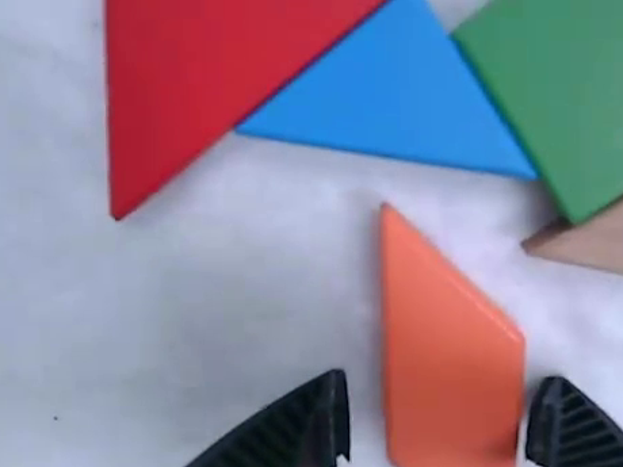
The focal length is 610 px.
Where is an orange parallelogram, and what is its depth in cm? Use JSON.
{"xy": [450, 374], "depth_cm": 10.4}
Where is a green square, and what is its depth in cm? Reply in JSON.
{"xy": [612, 79], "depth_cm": 8.1}
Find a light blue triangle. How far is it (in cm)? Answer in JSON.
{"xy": [397, 103], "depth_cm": 8.3}
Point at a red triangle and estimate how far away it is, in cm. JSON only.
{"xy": [225, 56], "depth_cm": 8.3}
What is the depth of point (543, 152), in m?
0.09
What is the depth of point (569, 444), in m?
0.10
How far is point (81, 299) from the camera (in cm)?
10.7
